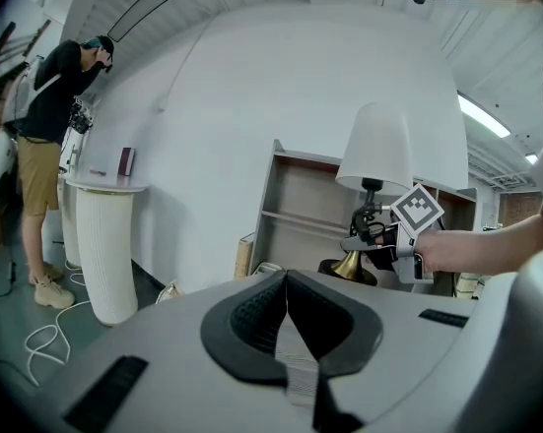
How far is the spot at [190, 216] away from the spot at [201, 203]?
A. 207 mm
B. 111 mm
=> B
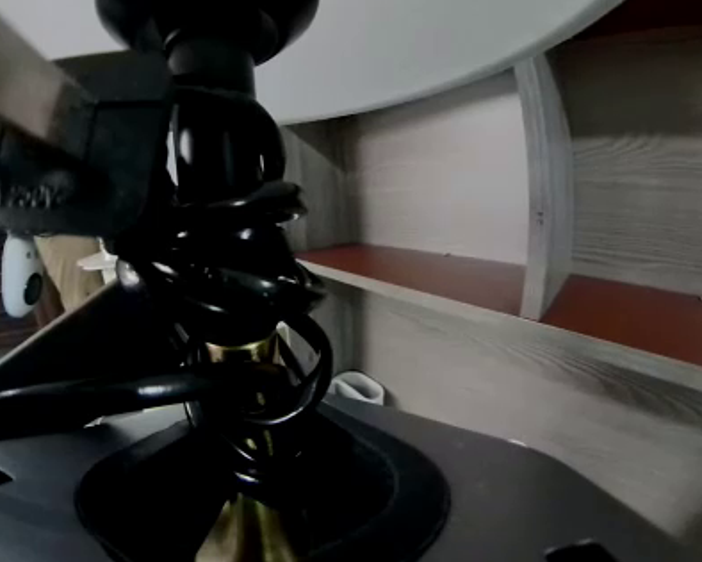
How far is the spot at [471, 363] away from the spot at [421, 334]?
A. 51 mm
B. 79 mm
=> B
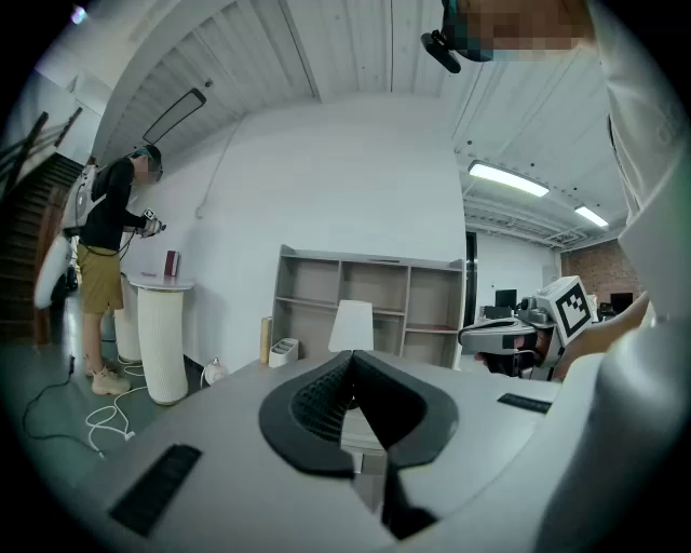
How far is the lamp seen at [351, 325] away from the spot at [406, 148]?
A. 1176 mm
B. 3296 mm
C. 1969 mm
=> A
